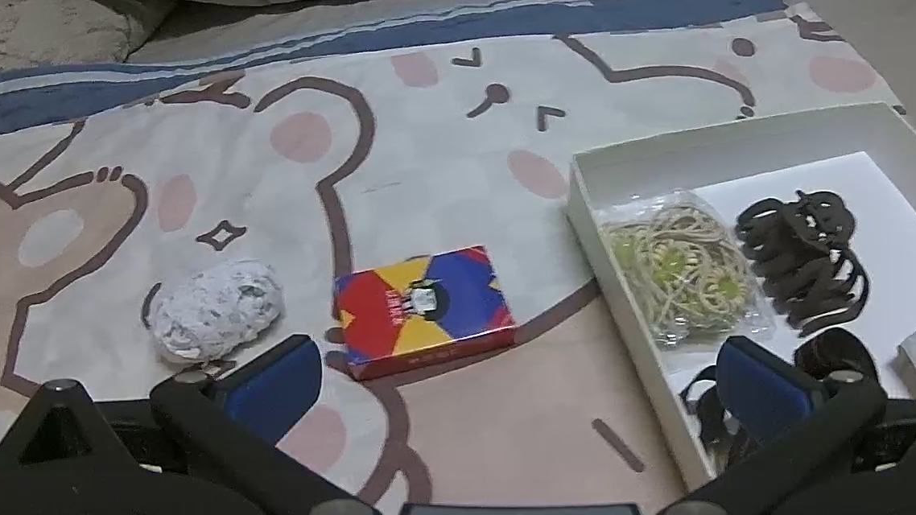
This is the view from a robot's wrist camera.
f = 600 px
viewer distance to the colourful small box at column 423, row 309: 319 mm
object length the colourful small box at column 423, row 309: 89 mm
